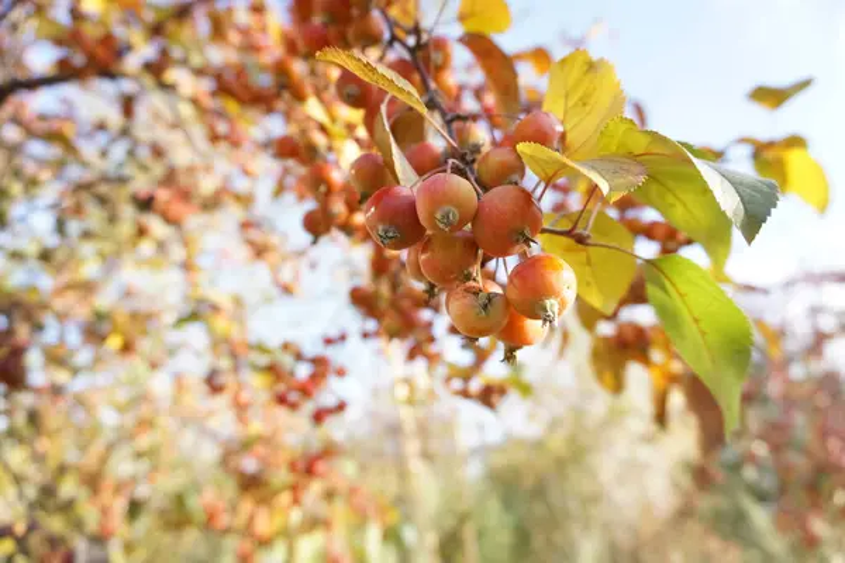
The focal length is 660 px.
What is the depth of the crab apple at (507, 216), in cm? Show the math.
Edges: (506, 184), (506, 257)
Actual size ~ 2.1 cm
Size in pixels = 257 - 184 = 73 px
Distance = focal length * actual size / size in pixels = 660 * 2.1 / 73 = 19.0 cm
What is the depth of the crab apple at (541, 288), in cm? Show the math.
Edges: (505, 289), (577, 289)
Actual size ~ 2.1 cm
Size in pixels = 577 - 505 = 72 px
Distance = focal length * actual size / size in pixels = 660 * 2.1 / 72 = 19.2 cm
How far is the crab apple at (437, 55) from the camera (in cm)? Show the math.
Edges: (435, 36), (435, 73)
Actual size ~ 2.0 cm
Size in pixels = 73 - 36 = 37 px
Distance = focal length * actual size / size in pixels = 660 * 2.0 / 37 = 35.7 cm
